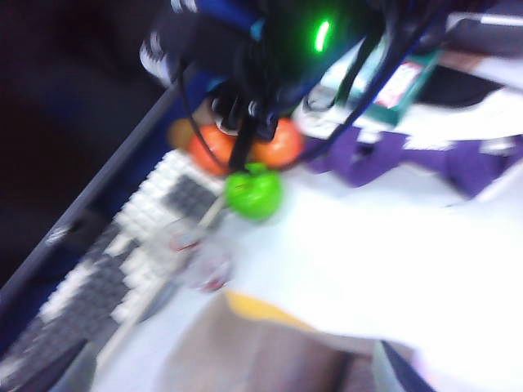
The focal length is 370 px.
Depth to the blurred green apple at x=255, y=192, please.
Its depth is about 48.8 centimeters.
